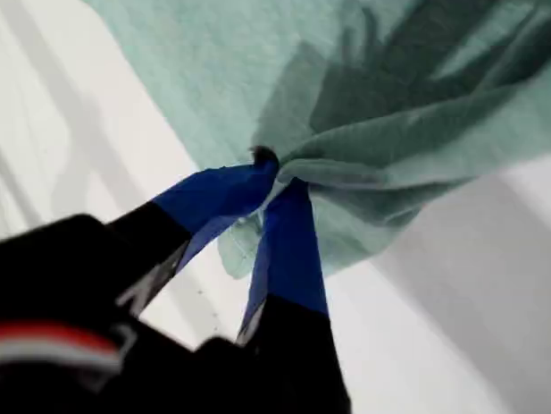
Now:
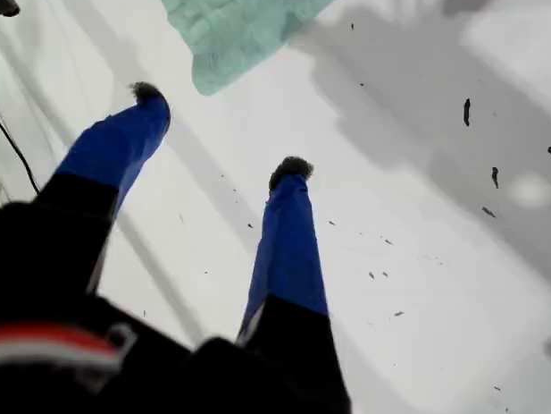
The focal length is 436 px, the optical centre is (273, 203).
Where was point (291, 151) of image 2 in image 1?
hidden
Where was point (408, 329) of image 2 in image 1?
out of view
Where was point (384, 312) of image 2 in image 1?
out of view
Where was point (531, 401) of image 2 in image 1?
out of view
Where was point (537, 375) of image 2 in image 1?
out of view
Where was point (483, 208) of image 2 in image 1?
out of view
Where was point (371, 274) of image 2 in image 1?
out of view
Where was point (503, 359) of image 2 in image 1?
out of view
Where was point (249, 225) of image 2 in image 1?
hidden
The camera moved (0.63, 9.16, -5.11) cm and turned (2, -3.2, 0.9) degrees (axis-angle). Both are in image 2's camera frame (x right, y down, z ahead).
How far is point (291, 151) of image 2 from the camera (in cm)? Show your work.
Match in image 1: hidden, so can't triangulate
Depth ≈ 26.2 cm
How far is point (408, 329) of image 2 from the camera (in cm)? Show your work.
Match in image 1: out of view, so can't triangulate
Depth ≈ 26.5 cm
